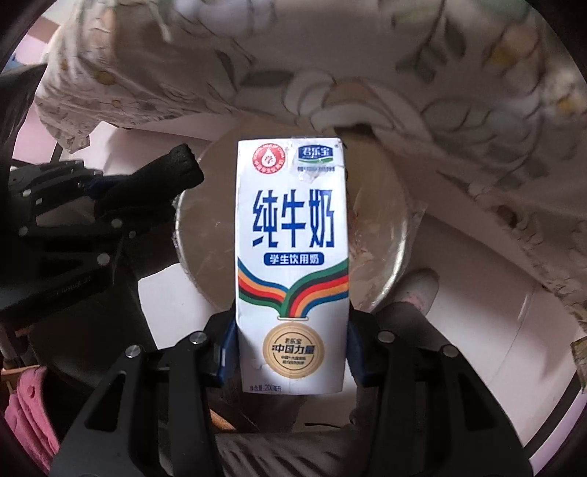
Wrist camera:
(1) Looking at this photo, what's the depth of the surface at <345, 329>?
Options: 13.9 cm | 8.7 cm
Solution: 8.7 cm
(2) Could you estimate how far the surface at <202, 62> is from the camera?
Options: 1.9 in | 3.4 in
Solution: 3.4 in
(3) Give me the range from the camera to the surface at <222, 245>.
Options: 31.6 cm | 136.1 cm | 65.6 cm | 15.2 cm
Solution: 31.6 cm
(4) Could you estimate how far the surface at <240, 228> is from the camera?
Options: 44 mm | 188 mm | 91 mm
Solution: 91 mm
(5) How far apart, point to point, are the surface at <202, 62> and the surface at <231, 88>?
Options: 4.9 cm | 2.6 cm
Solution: 2.6 cm
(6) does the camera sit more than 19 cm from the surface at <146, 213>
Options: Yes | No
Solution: No
